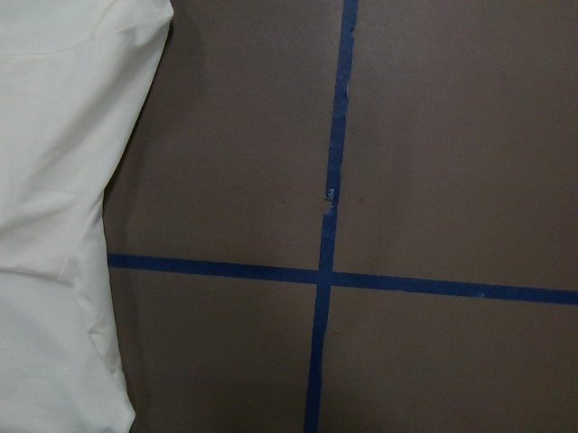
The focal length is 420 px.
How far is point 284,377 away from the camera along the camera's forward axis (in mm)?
297

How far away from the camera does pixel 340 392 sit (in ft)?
0.97

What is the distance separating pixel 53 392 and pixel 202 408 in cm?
10.7

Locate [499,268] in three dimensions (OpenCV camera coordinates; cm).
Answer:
(14.8, 3.8, 29.4)

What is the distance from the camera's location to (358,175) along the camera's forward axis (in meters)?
0.29

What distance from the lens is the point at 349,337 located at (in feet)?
0.97

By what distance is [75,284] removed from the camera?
29.3 cm

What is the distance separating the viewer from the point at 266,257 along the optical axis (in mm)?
295

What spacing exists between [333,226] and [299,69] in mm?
113

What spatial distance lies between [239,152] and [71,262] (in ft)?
0.45

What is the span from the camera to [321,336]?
296 millimetres

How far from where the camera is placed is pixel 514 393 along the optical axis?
0.30 metres

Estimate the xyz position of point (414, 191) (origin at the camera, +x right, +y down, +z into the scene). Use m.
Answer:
(0.088, -0.017, 0.294)

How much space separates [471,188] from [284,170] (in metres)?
0.13

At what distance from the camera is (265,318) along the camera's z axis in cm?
29.6

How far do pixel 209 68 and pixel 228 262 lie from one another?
0.451 feet

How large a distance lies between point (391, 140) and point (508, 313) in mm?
148

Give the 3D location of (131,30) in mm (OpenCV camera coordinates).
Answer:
(-106, -124, 279)
